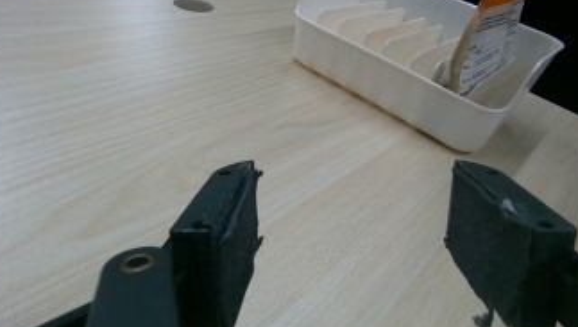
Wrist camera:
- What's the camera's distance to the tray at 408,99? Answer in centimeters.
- About 33.4 cm.
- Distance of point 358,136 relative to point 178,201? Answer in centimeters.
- About 16.1 cm.
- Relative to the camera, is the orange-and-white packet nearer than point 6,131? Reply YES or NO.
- NO.
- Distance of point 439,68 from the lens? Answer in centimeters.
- About 32.9 cm.
